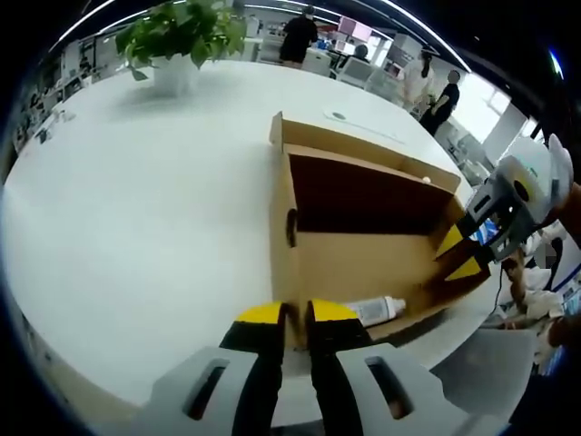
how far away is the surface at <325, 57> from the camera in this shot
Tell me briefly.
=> Maybe 215.1 centimetres.
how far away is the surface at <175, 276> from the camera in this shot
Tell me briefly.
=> Maybe 15.6 centimetres.
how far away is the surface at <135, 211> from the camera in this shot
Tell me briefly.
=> Maybe 17.7 centimetres.
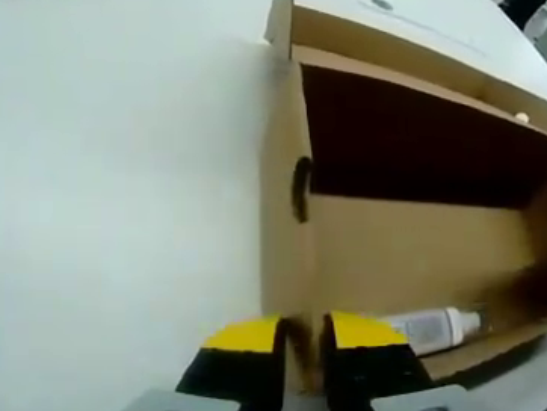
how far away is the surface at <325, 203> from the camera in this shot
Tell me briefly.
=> Maybe 22.2 centimetres.
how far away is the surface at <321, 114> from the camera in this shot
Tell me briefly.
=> Maybe 18.4 centimetres.
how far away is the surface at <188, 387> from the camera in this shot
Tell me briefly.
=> Maybe 7.1 centimetres.
